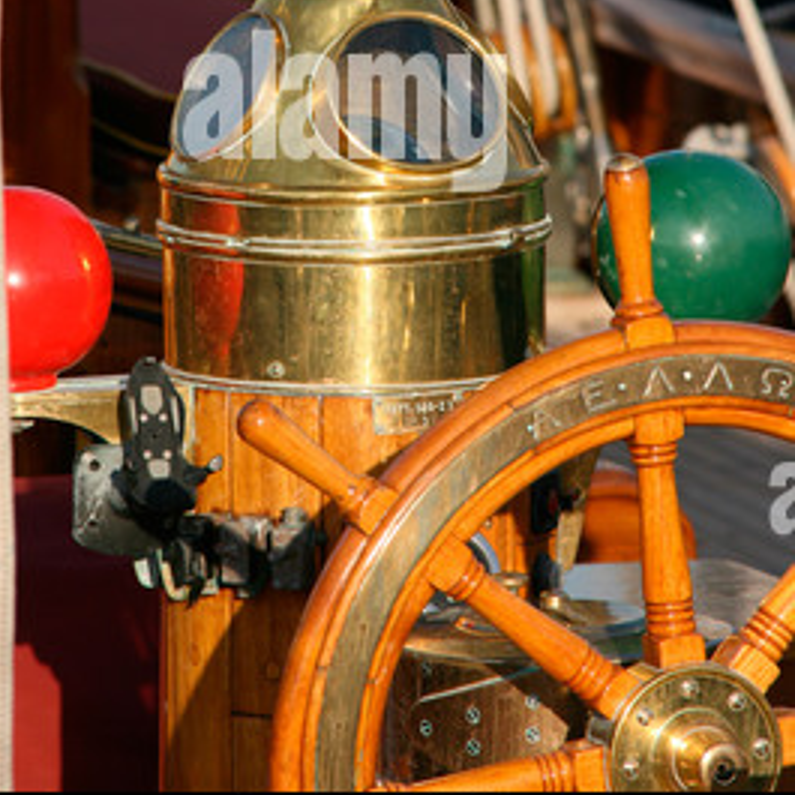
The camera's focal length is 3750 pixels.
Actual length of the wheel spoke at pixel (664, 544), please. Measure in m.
0.159 meters.
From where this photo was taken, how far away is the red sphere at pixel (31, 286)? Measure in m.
2.605 meters.
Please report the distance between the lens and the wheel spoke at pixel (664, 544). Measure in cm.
235.9 centimeters.
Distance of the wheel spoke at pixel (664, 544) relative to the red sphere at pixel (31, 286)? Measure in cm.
51.0 centimeters.
